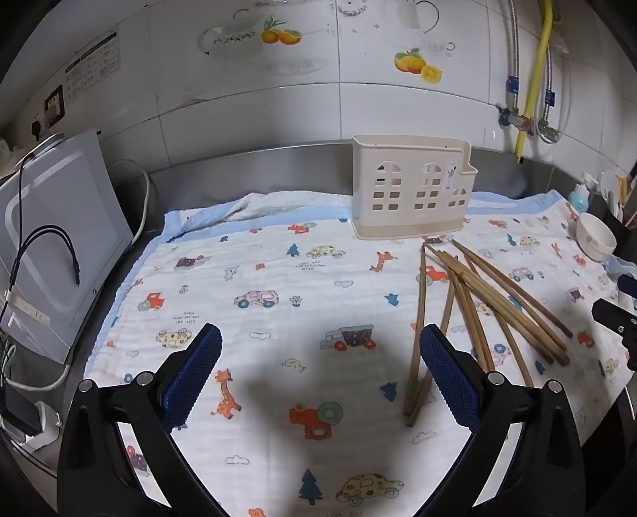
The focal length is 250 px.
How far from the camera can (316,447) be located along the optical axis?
0.151 meters

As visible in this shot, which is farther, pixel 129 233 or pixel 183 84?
pixel 129 233

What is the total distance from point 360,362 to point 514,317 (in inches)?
7.73

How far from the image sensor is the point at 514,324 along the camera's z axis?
211mm

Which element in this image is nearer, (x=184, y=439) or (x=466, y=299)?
(x=184, y=439)

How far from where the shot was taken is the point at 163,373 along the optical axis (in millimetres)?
66

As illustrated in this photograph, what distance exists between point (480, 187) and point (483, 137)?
0.119 meters

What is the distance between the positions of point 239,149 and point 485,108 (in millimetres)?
518

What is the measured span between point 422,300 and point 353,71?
37.6 centimetres

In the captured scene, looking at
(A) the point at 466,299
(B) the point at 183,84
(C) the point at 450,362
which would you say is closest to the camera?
(C) the point at 450,362

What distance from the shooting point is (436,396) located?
0.577ft

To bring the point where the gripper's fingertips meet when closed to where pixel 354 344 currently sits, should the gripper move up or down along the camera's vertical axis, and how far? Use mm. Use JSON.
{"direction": "down", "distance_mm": 50}

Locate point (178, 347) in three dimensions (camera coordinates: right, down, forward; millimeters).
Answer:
(-155, 98, 222)

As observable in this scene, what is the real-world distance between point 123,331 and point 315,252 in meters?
0.289

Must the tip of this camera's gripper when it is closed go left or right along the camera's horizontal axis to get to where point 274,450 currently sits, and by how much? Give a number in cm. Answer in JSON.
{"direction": "left", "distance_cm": 3.7}

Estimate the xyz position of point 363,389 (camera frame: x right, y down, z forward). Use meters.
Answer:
(0.037, 0.115, 0.190)

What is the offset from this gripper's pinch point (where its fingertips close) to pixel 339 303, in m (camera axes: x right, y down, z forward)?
(0.021, 0.016, 0.136)

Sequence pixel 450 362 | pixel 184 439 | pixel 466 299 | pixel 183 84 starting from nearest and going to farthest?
pixel 450 362 < pixel 184 439 < pixel 466 299 < pixel 183 84

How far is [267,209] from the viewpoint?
411 mm

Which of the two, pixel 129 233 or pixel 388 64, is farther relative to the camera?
pixel 129 233

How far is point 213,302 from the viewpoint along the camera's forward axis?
0.891 ft

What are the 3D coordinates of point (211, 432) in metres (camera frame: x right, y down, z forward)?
(-0.094, 0.151, 0.155)

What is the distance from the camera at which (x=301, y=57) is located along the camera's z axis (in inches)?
11.89

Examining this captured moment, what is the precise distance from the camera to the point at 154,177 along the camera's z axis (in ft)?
1.207

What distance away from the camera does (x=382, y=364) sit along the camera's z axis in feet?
0.680

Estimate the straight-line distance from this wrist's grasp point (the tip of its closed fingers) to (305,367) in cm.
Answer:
10.4

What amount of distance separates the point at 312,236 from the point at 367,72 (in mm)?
304
